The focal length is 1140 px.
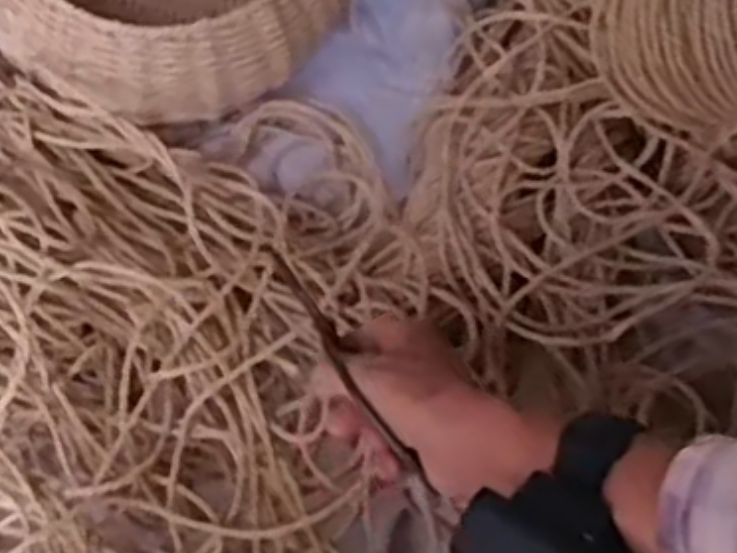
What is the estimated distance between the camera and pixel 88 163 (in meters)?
0.85

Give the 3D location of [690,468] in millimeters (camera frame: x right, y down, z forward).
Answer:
(118, 72, 479)

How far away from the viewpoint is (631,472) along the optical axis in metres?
0.50

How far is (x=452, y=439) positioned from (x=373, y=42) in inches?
19.53

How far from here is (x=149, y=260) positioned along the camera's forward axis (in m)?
0.80

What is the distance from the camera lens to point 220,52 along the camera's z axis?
834mm

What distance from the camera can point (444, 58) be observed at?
941 mm

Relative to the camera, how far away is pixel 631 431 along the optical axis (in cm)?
51.0

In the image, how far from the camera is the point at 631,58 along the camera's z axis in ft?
2.66

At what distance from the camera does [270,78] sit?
0.88 m

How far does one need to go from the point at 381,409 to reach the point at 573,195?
32.9 cm

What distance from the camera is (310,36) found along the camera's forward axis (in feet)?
2.91

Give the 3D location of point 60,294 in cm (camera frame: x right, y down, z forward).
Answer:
(-22.0, 1.4, 79.7)

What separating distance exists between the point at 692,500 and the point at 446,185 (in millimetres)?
399

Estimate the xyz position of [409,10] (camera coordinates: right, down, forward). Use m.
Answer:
(0.032, -0.223, 0.966)
